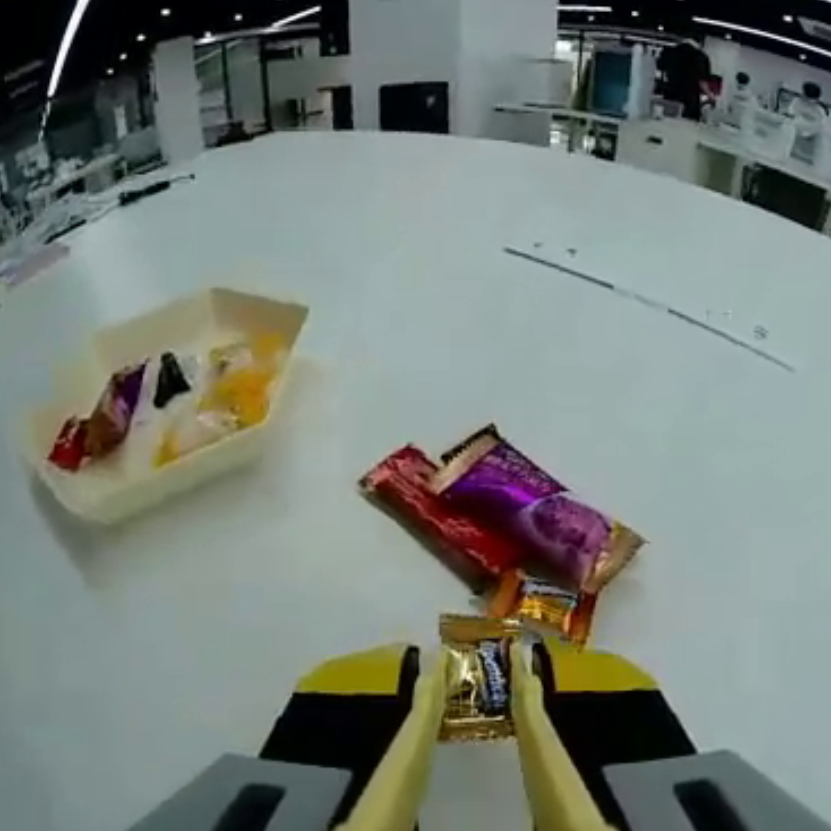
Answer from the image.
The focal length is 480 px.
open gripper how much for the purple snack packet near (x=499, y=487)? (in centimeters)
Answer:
Something like 2.9 cm.
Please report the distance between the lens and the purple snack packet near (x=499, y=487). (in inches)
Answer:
The depth is 7.7 in.
